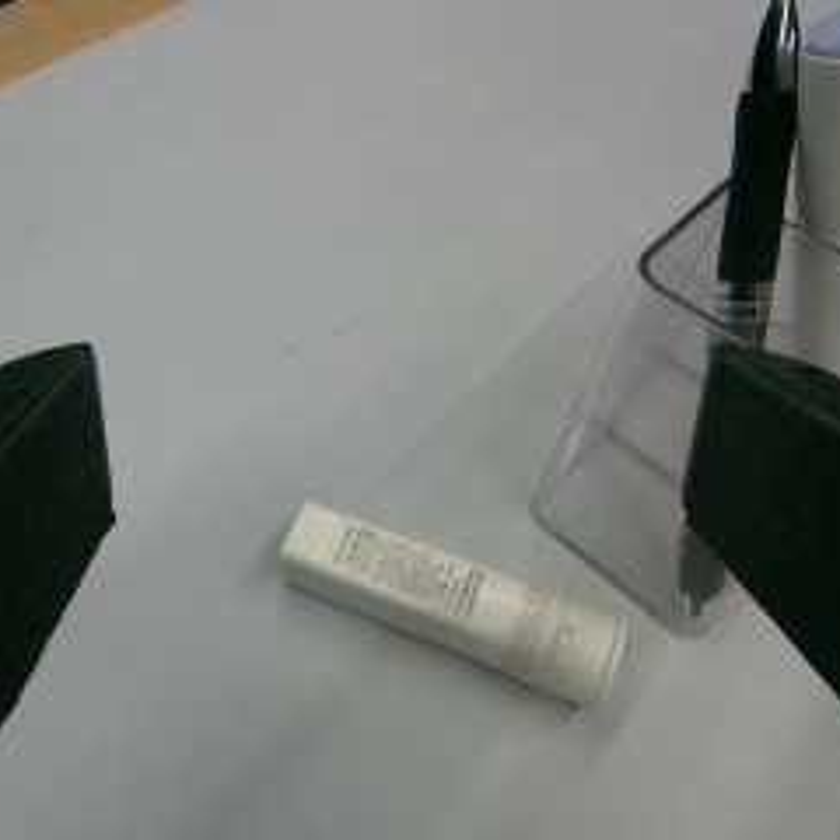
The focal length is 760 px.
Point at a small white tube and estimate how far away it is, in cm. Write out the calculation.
Position in the image: (435, 596)
Endpoints: (284, 543), (615, 666)
Apparent size = √((615 − 284)² + (666 − 543)²) = 353 px
Physical size ≈ 8.7 cm
Distance = focal length × physical size / apparent size = 760 × 8.7 / 353 = 18.7 cm
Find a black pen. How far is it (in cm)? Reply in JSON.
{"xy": [764, 103], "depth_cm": 14.7}
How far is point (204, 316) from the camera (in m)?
0.273
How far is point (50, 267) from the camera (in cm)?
28.5
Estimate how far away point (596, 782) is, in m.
0.188
